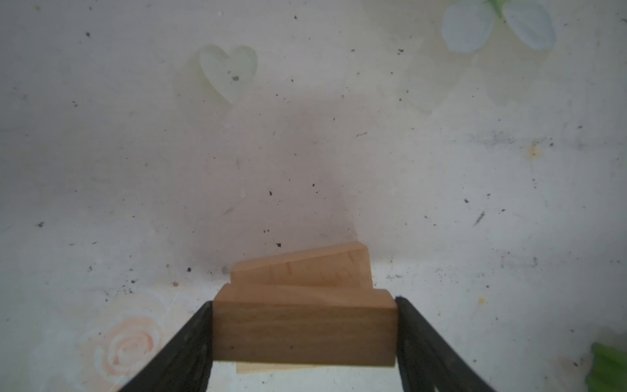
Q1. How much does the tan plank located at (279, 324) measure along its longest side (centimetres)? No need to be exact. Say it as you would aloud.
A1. seven centimetres

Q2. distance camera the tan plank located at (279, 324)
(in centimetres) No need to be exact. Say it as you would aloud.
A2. nine centimetres

